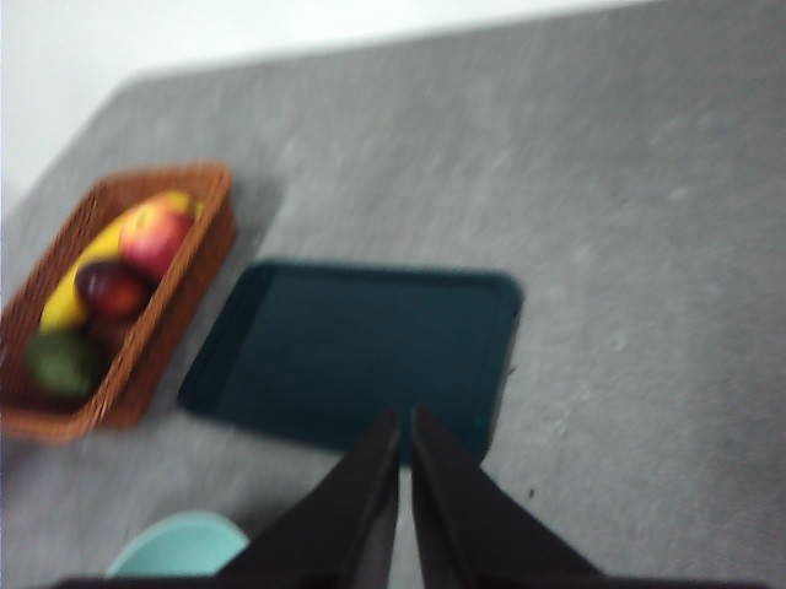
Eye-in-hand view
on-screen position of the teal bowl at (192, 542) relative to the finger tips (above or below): Below.
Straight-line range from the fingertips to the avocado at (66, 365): 0.440 metres.
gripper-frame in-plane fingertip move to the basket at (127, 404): 0.223 metres to the left / 0.175 metres down.
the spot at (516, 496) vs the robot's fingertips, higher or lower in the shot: Lower.
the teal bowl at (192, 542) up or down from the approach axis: Down.
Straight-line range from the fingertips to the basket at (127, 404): 0.401 metres.
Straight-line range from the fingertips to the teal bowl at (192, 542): 0.294 metres.
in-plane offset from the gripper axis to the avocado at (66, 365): 0.279 metres to the left / 0.151 metres down.
